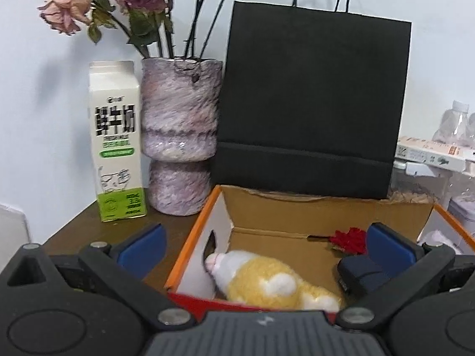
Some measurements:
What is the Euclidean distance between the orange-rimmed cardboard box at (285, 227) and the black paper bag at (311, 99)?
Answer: Taking depth into account, the orange-rimmed cardboard box at (285, 227) and the black paper bag at (311, 99) are 18.6 cm apart.
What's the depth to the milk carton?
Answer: In this image, the depth of the milk carton is roughly 39.1 cm.
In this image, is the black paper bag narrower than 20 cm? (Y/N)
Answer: N
